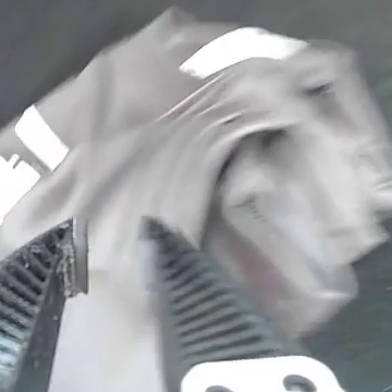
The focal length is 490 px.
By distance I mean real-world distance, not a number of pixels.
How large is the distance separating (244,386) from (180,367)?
0.011 m

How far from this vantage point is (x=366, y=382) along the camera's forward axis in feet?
0.781

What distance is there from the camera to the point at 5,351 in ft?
0.275

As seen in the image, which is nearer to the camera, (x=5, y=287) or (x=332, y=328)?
(x=5, y=287)

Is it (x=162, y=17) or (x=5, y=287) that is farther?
(x=162, y=17)

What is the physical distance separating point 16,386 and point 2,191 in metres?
0.140

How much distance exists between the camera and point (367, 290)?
23.2 cm

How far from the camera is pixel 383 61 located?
0.215m

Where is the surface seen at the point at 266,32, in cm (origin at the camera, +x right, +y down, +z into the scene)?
(2.9, -6.8, 20.9)

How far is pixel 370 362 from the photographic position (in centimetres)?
23.6

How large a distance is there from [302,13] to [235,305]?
0.498 ft

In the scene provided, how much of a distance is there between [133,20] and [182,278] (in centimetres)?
13.6

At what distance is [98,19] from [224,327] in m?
0.156

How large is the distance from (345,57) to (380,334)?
0.121 metres

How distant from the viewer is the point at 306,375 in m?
0.083

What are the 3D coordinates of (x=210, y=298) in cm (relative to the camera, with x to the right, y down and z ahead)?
(0.3, 2.0, 10.0)

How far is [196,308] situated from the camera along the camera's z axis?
0.320 feet

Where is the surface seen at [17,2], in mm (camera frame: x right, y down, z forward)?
(-76, -83, 201)

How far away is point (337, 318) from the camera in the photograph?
233 millimetres

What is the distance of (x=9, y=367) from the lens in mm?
80

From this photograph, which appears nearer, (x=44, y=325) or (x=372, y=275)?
(x=44, y=325)
